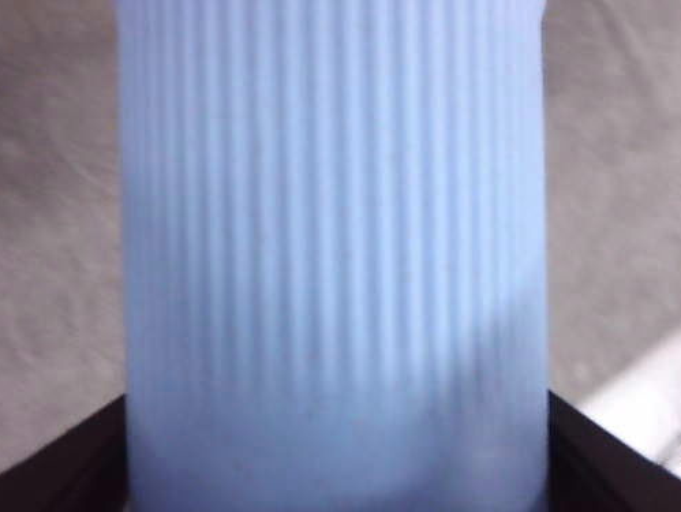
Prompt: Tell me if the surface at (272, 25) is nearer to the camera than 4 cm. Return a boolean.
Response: false

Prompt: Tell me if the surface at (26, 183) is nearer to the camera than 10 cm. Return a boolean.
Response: false

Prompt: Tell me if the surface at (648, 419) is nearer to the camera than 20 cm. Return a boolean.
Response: false

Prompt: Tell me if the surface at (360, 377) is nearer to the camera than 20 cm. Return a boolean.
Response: true

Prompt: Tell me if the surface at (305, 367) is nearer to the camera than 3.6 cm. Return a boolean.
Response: false

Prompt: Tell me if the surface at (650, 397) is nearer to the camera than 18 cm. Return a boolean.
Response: false

